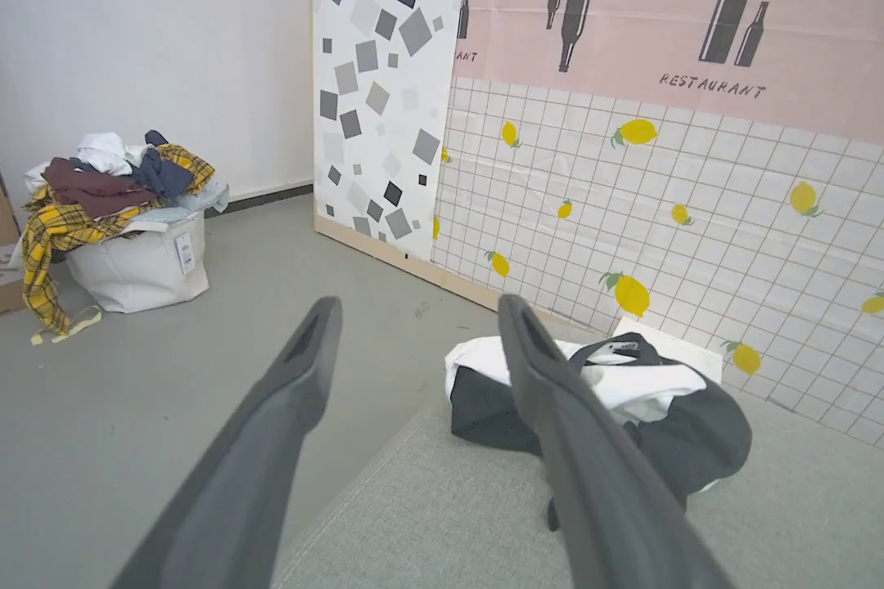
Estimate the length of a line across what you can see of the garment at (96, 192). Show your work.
True size: about 20.1 cm
Edge pixels: (46, 179), (138, 204)
Size in pixels = sqrt((138 - 46)^2 + (204 - 179)^2) = 95 px
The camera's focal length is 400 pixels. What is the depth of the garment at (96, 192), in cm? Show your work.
Distance from the camera = focal length * true size / size in pixels = 400 * 20.1 / 95 = 84.6 cm
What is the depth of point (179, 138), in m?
1.395
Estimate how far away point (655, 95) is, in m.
0.768
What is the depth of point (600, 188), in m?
0.890
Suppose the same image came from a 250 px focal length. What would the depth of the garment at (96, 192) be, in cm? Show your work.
Distance from the camera = focal length * true size / size in pixels = 250 * 20.1 / 95 = 52.9 cm
